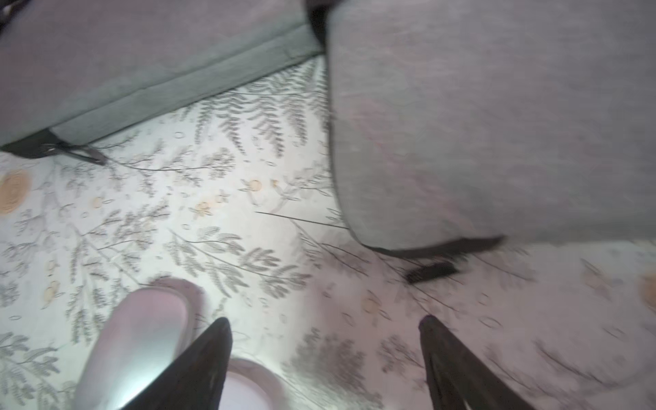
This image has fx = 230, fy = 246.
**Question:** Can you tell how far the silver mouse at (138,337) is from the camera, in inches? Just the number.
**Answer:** 5.3

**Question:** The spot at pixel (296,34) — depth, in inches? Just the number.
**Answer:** 6.4

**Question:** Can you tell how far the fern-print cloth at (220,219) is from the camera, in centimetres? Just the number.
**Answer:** 16.7

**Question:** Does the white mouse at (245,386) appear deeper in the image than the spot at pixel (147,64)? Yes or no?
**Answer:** no

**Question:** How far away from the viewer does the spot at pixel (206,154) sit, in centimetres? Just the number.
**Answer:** 18.4

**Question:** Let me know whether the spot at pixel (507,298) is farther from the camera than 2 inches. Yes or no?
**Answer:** yes

